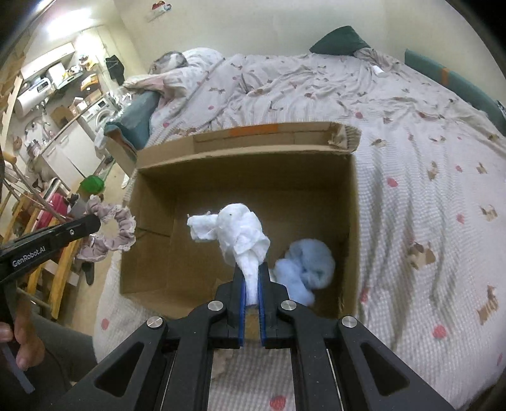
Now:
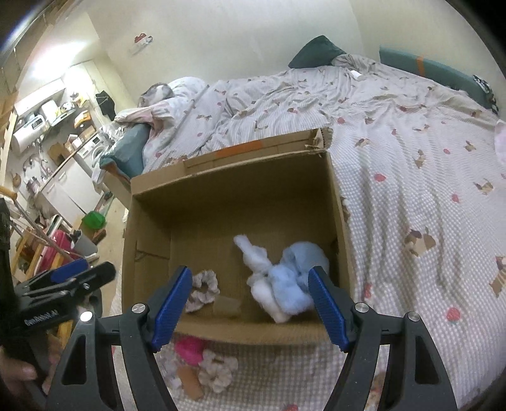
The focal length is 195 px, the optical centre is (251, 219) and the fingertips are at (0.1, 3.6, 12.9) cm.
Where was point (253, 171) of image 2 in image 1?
[269, 160]
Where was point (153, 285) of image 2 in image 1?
[153, 263]
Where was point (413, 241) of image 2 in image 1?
[415, 254]
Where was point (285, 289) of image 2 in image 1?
[290, 284]
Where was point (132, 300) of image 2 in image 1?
[132, 278]
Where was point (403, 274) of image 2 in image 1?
[401, 284]
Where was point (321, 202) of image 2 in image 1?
[334, 199]
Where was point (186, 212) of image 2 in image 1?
[192, 191]
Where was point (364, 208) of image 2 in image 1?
[373, 211]
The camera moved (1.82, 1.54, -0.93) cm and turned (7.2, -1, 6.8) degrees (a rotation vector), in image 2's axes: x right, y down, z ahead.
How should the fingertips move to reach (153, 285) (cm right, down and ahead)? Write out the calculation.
Match in image 1: (153, 263)
Lens distortion: too large to triangulate
Depth ≈ 27.9 cm
Right of the camera ≈ -16.2 cm
Down from the camera ≈ 10.9 cm
From the fingertips = (right, down, depth) - fingertips = (-16.2, 10.9, 27.9) - (0.1, 3.6, 12.9) = (-16.3, 7.3, 15.0) cm
If I closed now, would that point be between the fingertips? no
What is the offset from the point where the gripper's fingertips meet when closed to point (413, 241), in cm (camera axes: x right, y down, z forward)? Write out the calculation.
Match in image 1: (415, 254)
Lens distortion: too large to triangulate
Depth ≈ 19.6 cm
Right of the camera ≈ 22.0 cm
Down from the camera ≈ 3.0 cm
From the fingertips = (right, down, depth) - fingertips = (22.0, 3.0, 19.6) - (0.1, 3.6, 12.9) = (21.9, -0.6, 6.7) cm
If I closed now, would that point be between the fingertips? no
